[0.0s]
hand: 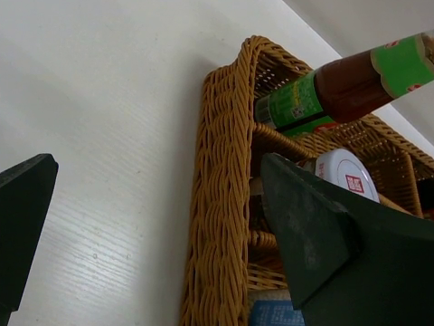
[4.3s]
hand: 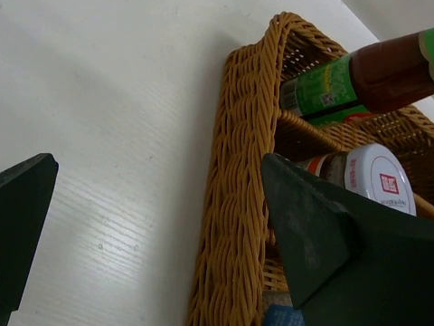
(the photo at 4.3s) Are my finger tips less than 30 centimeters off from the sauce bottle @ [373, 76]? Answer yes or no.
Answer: yes
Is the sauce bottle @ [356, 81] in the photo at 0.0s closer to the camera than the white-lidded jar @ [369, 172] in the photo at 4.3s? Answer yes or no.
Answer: no
